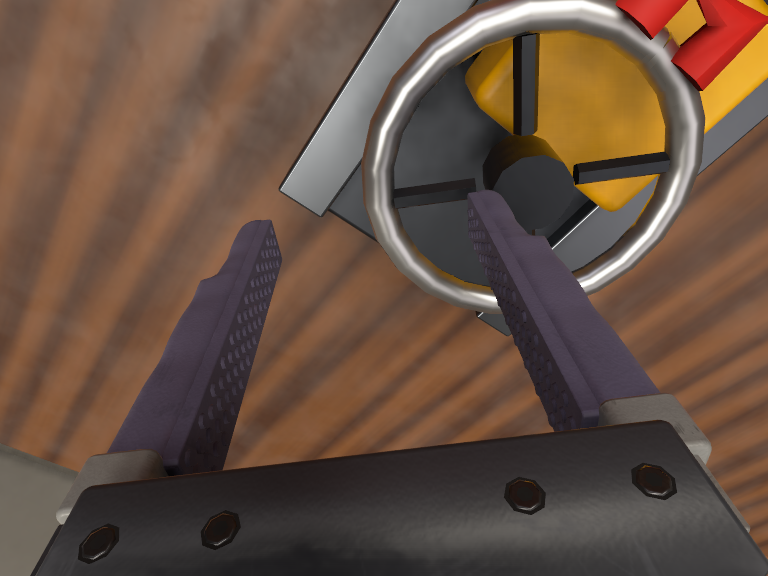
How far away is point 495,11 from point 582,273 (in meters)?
0.10

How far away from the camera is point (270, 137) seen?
0.926 feet

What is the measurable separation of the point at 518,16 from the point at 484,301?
4.07 inches

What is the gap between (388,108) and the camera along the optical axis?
0.15 meters

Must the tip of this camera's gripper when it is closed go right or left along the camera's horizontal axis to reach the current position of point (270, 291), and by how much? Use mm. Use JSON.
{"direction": "left", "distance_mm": 32}

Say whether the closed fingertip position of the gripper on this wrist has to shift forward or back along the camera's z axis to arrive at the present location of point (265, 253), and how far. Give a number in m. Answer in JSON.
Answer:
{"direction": "back", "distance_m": 0.019}

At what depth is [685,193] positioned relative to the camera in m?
0.17

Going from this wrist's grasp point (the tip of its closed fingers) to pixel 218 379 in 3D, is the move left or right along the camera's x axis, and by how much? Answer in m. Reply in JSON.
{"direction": "left", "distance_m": 0.031}

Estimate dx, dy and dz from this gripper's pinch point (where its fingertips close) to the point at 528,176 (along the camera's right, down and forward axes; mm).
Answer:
(53, -16, -10)

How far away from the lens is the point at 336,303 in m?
0.35

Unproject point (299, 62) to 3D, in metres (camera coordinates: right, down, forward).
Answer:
(-0.047, -0.125, 0.258)

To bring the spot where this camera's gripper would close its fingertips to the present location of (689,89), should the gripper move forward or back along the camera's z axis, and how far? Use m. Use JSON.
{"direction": "back", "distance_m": 0.021}

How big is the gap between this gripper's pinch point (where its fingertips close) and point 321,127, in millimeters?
102

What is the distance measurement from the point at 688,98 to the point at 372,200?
0.11 meters

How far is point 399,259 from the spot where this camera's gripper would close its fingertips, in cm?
2.3

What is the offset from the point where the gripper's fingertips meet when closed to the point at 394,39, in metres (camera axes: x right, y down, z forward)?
(0.009, -0.094, 0.051)

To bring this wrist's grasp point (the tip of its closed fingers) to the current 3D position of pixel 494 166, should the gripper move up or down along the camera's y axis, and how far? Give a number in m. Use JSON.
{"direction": "up", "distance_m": 0.021}

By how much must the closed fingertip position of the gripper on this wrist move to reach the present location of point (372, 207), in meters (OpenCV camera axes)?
(0.000, -0.008, 0.006)

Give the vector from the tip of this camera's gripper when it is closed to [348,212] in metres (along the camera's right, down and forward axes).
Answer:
(-0.017, -0.024, 0.116)

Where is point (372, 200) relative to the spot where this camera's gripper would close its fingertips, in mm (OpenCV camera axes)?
(0, -10, 4)
